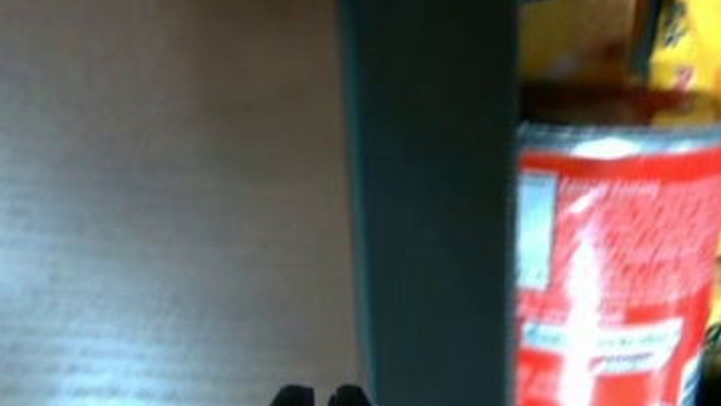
Which sits further from the lens, the surface at (x=211, y=7) or the surface at (x=623, y=353)?
A) the surface at (x=623, y=353)
B) the surface at (x=211, y=7)
B

If you stretched a string from the surface at (x=623, y=353) straight to the surface at (x=53, y=369), how long would it be?
A) 9.6 inches
B) 27.9 inches
C) 16.4 inches
D) 5.6 inches
D

For this image, is the camera closer to the surface at (x=219, y=395) or not, when compared with the surface at (x=53, y=65)?
A) Yes
B) No
B

